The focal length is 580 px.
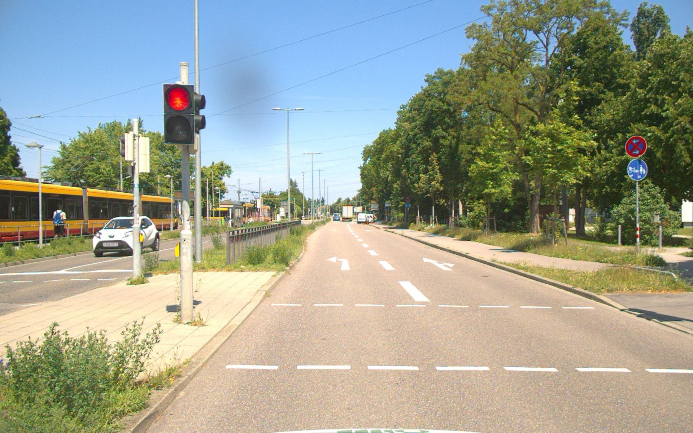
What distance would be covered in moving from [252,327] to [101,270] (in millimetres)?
10951

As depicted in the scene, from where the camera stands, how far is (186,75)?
25.4 feet

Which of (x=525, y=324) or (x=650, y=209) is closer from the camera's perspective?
(x=525, y=324)

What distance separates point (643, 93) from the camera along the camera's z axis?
3003cm

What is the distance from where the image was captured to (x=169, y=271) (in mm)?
14569

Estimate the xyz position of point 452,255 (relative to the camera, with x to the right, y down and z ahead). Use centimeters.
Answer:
(388, 157, 2263)

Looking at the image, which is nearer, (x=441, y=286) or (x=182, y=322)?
(x=182, y=322)

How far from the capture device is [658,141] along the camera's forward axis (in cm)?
2818

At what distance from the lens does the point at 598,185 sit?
3245cm

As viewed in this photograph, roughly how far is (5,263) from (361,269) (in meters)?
12.0

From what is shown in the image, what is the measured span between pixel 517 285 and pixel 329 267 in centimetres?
590

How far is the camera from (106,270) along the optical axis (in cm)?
1690

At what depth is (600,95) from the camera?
119 feet

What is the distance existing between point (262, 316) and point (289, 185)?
33.3 meters

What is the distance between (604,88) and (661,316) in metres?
31.4

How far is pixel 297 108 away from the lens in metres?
41.7

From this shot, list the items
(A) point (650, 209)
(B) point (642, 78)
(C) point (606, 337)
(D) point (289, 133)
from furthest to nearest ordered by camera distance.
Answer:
(D) point (289, 133)
(B) point (642, 78)
(A) point (650, 209)
(C) point (606, 337)

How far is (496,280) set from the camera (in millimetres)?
13537

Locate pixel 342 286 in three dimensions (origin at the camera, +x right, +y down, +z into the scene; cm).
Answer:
(-20, 148, 1227)

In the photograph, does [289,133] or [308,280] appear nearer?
[308,280]

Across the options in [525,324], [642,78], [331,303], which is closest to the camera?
[525,324]

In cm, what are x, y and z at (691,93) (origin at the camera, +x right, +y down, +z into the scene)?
(1671, -559, 2875)

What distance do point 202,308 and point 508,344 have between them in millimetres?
4618
